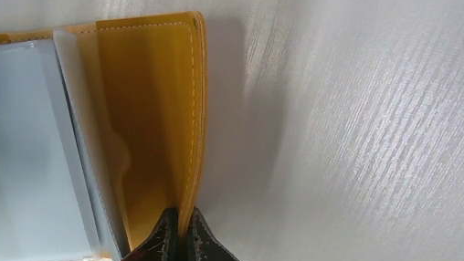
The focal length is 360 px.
In this image, the depth of the card holder located at [143, 63] is roughly 0.136 m.
Compared with the jaws, the card holder located at [143, 63] is off to the left.
